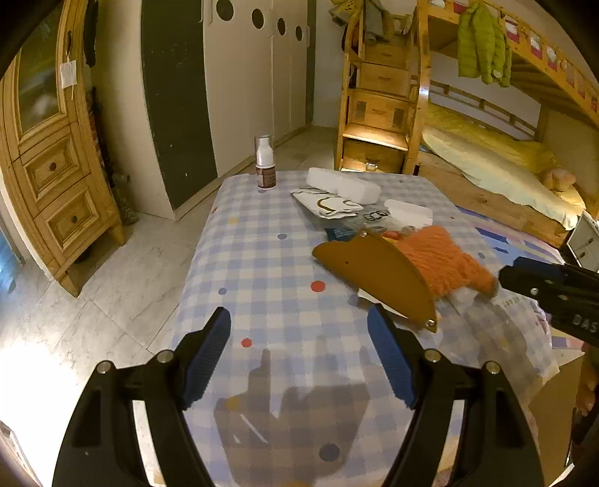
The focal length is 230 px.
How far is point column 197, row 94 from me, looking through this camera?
It's roughly 0.856 meters from the lens.
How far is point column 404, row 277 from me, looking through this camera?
It's roughly 0.196 meters from the lens.
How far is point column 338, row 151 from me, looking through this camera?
It's roughly 1.338 meters from the lens.
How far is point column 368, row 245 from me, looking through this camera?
It's roughly 0.221 meters from the lens.
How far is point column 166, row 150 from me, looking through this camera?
It's roughly 0.835 meters from the lens.
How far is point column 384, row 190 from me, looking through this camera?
It's roughly 0.398 meters from the lens.
